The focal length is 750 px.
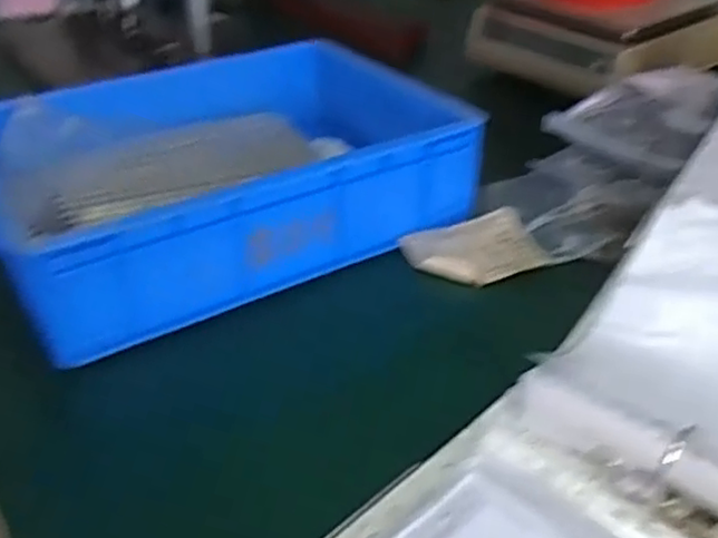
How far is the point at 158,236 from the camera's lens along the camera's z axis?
55.3cm

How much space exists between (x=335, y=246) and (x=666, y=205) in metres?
0.28

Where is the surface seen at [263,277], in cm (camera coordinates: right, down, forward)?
(-8.1, 0.8, 64.1)

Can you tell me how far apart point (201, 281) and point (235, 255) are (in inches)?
1.36

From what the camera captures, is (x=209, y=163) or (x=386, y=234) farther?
(x=209, y=163)

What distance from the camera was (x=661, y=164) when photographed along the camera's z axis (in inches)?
27.18

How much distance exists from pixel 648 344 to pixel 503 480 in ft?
0.54

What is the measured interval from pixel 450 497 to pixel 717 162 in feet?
1.19

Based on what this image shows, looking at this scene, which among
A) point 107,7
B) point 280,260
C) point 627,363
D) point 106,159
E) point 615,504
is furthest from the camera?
point 107,7

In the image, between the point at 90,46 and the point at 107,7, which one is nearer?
the point at 107,7

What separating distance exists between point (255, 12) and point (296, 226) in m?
0.76

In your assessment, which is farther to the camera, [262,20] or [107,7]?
[262,20]

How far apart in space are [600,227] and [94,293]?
0.43 meters

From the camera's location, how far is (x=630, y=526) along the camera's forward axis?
0.42 meters

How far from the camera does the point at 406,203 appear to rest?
68.1 cm

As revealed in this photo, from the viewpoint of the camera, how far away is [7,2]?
1.26 metres

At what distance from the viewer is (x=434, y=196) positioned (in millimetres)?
690

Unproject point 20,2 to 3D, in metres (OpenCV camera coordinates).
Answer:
(-0.559, -0.441, 1.271)

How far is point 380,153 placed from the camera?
640 mm

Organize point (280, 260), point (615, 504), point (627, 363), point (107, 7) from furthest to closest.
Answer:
point (107, 7)
point (280, 260)
point (627, 363)
point (615, 504)

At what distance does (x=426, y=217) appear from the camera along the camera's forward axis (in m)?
0.70

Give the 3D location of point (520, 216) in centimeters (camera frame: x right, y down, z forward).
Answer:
(15.4, -5.0, 70.6)

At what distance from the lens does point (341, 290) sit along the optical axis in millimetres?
689
